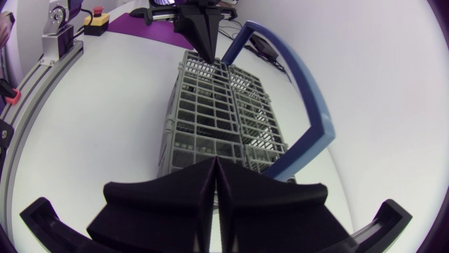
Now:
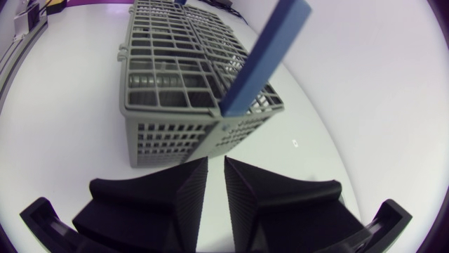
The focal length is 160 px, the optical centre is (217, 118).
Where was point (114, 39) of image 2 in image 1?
[159, 101]
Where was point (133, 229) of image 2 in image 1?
on the gripper
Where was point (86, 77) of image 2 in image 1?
[127, 152]
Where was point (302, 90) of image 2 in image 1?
[334, 163]
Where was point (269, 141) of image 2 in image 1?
hidden
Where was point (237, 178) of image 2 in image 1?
on the gripper
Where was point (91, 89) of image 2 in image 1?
[133, 171]
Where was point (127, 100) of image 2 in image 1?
moved
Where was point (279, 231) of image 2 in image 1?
on the gripper
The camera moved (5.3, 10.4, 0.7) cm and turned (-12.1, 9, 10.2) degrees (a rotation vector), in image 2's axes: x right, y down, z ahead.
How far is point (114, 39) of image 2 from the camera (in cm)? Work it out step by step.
Same point in image 1: (159, 101)
Lens distortion: too large to triangulate
Depth ≈ 26.8 cm
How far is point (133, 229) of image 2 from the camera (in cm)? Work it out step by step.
Same point in image 1: it moves with the camera, so can't triangulate
Depth ≈ 3.1 cm
